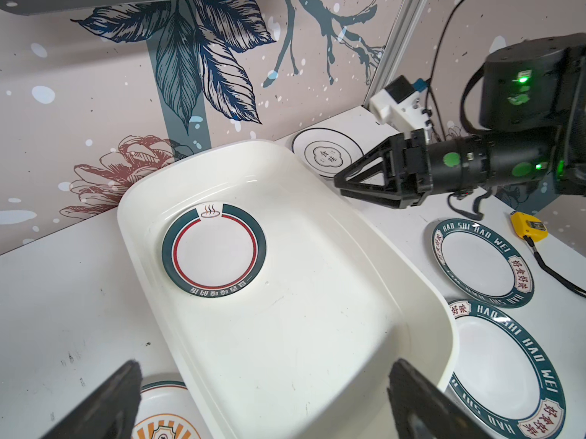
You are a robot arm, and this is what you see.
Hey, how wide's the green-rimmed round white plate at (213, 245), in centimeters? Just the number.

17.8

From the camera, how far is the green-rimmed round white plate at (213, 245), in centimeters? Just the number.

44.5

